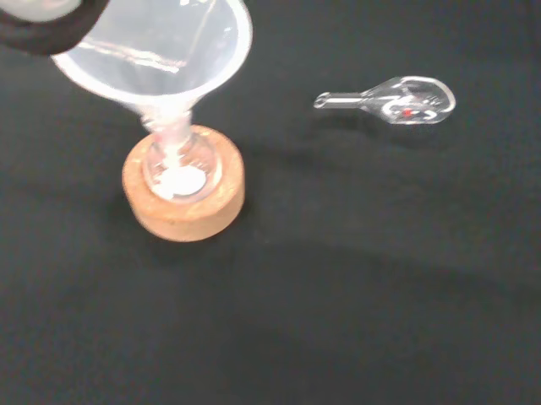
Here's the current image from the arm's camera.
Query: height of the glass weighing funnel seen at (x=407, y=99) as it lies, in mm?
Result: 23 mm
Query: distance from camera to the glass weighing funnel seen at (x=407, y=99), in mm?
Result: 403 mm
